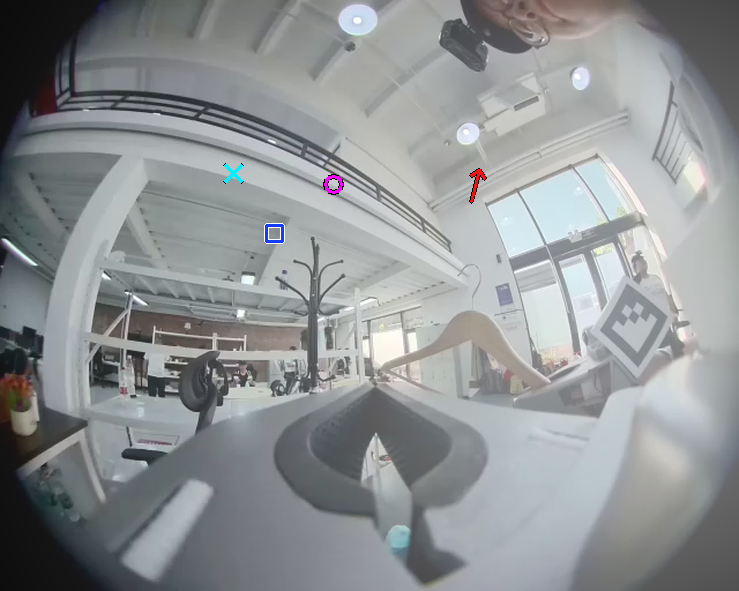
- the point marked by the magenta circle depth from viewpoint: 5 ft.
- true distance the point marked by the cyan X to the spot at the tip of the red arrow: 16 ft.
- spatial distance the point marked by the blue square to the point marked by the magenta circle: 3 ft.
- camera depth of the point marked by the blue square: 6 ft.
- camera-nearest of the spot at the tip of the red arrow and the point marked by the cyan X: The point marked by the cyan X.
